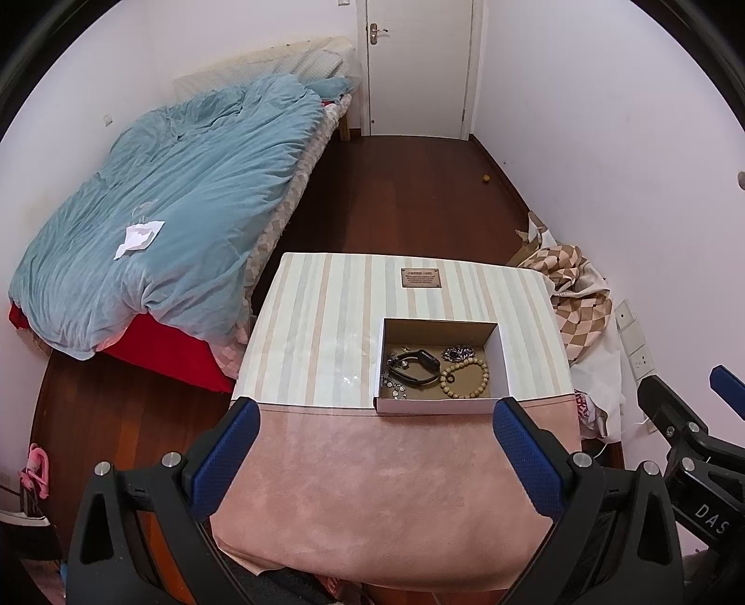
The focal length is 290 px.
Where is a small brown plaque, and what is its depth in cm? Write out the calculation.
Pixel: (422, 278)
Opposite edges: (401, 278), (439, 278)
Span in pixels = 439 - 401 = 38 px
Actual span ≈ 7.5 cm
Distance from the camera = focal length × actual span / span in pixels = 290 × 7.5 / 38 = 57.2 cm
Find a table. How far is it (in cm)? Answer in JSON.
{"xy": [321, 326], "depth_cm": 48.3}
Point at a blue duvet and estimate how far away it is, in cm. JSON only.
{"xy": [177, 205], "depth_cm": 45.6}
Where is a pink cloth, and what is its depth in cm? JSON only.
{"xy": [387, 484], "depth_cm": 33.6}
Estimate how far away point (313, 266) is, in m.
0.564
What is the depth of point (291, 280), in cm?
54.5
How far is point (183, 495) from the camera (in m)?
0.052
